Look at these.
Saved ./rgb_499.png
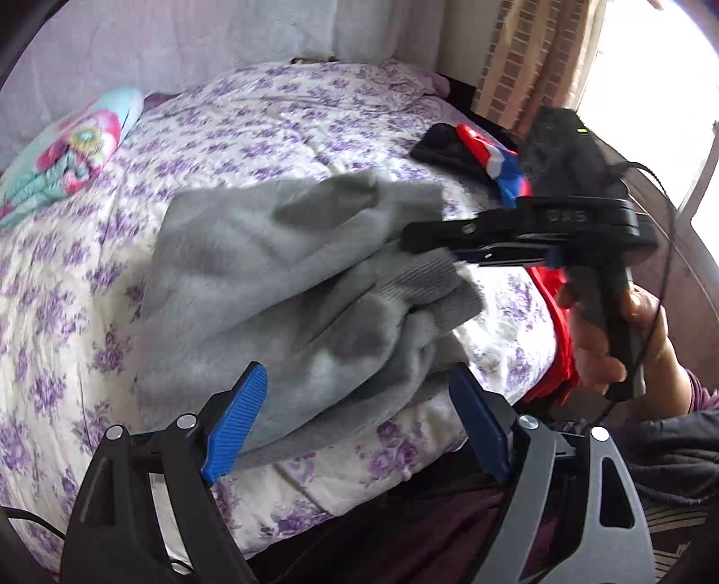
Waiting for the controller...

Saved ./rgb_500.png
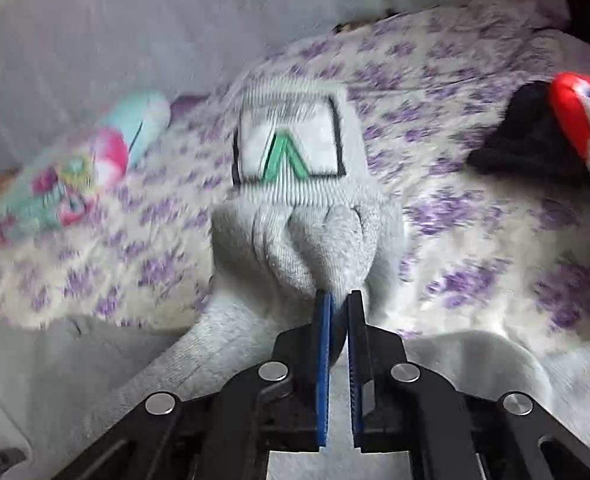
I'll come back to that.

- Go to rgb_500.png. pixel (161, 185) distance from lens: 24.1 inches
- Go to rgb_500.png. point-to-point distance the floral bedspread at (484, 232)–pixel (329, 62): 21.6 inches
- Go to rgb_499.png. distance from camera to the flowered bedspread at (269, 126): 20.0 inches
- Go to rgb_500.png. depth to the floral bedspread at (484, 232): 10.9 inches
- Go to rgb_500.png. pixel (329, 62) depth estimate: 26.8 inches
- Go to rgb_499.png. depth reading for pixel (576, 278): 5.3 inches
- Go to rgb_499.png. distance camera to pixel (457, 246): 5.7 inches
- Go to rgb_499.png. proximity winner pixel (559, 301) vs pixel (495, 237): Pixel (495, 237)
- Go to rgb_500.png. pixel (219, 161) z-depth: 24.6 inches
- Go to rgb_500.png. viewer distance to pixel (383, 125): 20.3 inches
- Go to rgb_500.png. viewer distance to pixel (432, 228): 12.1 inches
